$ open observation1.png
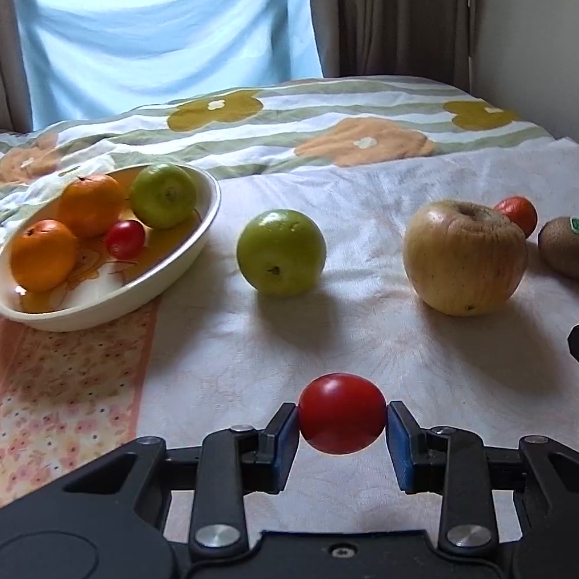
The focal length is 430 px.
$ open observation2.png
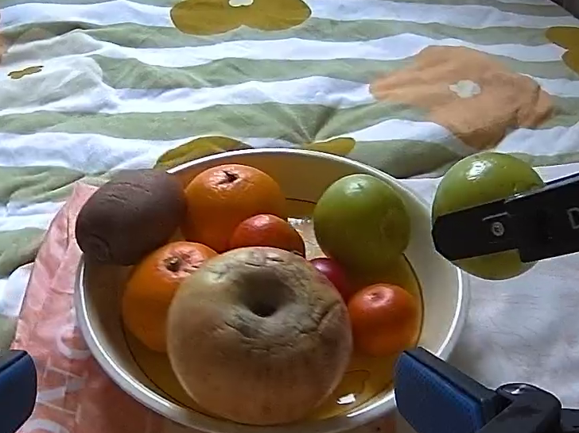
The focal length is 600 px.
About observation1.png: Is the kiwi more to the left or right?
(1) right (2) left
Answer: 1
